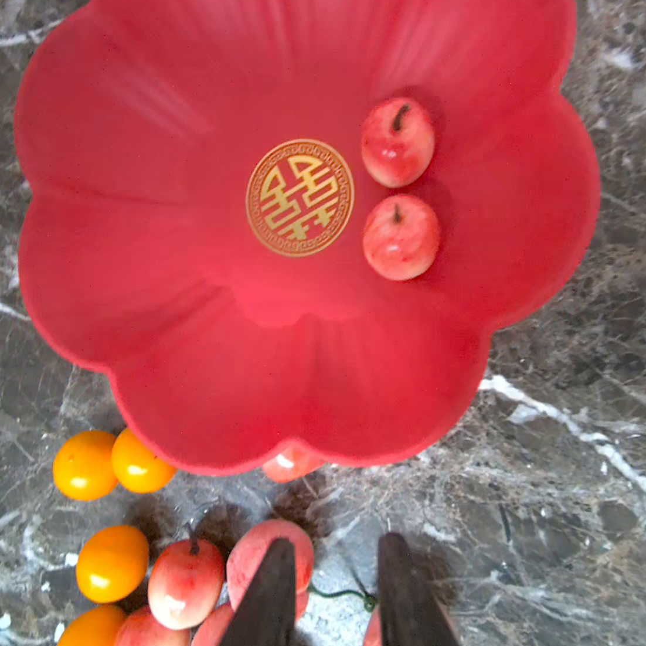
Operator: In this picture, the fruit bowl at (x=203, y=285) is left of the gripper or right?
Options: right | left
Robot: left
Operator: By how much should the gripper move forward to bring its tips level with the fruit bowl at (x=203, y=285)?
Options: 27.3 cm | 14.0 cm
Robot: 14.0 cm
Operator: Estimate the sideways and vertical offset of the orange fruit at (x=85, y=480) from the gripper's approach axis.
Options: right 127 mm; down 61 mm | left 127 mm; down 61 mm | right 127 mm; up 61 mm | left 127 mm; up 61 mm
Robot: left 127 mm; down 61 mm
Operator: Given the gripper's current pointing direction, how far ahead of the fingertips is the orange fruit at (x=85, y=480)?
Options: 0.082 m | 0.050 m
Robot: 0.082 m
